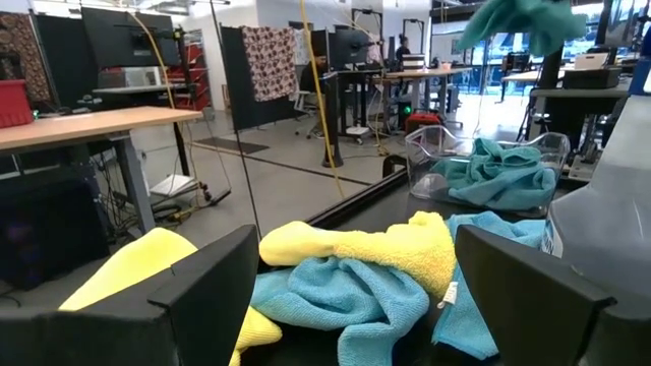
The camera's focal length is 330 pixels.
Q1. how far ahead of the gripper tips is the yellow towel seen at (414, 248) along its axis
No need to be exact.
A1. about 19 cm

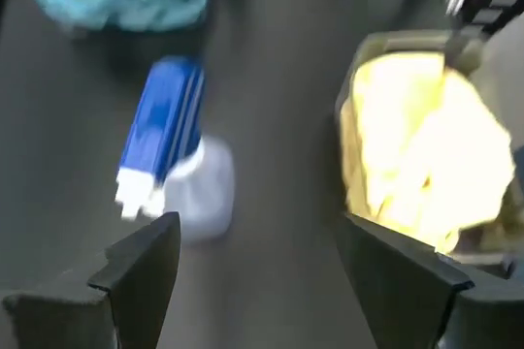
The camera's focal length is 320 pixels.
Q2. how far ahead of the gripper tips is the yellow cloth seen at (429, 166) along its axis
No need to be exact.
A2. about 21 cm

